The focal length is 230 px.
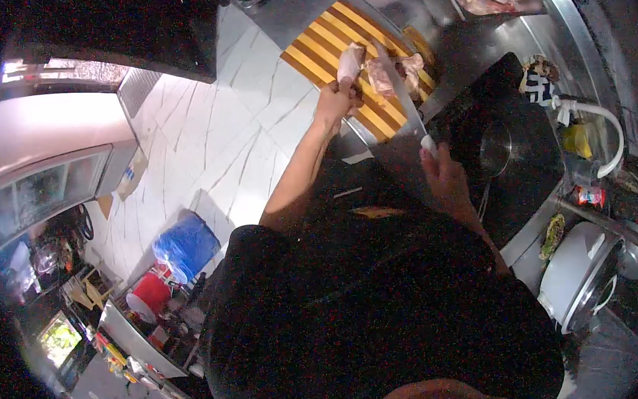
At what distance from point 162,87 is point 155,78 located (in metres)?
0.122

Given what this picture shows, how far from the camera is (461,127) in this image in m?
0.422

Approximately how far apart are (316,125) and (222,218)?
137.8cm

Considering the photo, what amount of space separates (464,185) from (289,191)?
370 millimetres

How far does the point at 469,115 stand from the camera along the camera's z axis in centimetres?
41.8

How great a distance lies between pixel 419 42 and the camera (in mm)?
389

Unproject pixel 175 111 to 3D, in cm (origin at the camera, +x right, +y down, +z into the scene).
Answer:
(-97.2, -55.6, 125.0)

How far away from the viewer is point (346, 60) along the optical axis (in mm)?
374

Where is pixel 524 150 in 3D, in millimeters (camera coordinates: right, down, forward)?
(552, -125, 436)

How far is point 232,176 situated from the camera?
4.521 ft

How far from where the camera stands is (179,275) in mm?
1235

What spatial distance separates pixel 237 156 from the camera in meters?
1.341

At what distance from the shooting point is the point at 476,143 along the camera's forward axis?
42.6cm

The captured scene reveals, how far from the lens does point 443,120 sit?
426 mm

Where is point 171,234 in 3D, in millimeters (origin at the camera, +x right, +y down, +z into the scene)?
(-926, 230, 1234)

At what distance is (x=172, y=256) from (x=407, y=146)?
4.499 ft

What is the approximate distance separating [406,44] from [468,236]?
45.6 cm
